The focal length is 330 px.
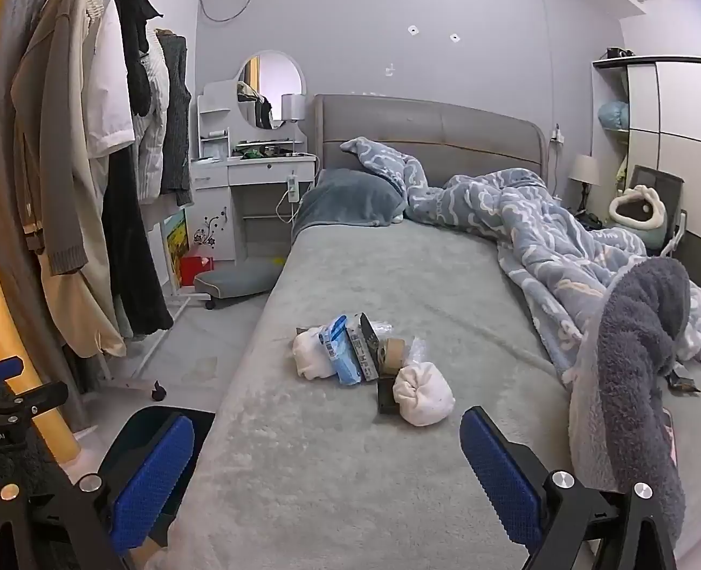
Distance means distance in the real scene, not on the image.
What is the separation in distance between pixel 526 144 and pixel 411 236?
1.521 m

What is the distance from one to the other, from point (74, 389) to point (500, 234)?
4.604 ft

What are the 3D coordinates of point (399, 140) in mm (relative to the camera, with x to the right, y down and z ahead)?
(296, -855, 1816)

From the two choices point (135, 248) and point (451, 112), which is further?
point (451, 112)

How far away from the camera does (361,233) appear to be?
1.061 m

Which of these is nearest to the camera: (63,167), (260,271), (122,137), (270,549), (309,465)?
(270,549)

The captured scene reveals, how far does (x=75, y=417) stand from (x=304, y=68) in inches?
85.10

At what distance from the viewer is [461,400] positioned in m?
0.357

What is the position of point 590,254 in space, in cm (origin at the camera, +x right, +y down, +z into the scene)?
(76.0, -11.5, 84.3)

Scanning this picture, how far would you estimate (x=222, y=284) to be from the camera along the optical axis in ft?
4.901

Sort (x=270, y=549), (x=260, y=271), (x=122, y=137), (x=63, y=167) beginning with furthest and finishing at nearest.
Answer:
(x=260, y=271) > (x=122, y=137) > (x=63, y=167) > (x=270, y=549)

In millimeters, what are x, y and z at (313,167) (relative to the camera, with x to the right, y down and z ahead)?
(-194, -652, 1740)

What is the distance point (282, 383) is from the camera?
381 mm

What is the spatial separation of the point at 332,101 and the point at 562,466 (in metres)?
2.048

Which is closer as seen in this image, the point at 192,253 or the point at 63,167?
the point at 63,167

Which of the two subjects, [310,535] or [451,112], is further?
[451,112]

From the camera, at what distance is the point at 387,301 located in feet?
1.975

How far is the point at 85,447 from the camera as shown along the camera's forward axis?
0.655 m

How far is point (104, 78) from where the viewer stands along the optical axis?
18.83 inches

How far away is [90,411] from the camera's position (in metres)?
0.786

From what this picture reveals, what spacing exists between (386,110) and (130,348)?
1.861 metres

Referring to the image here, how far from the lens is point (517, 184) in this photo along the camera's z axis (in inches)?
64.01

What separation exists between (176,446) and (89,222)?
71.1 centimetres
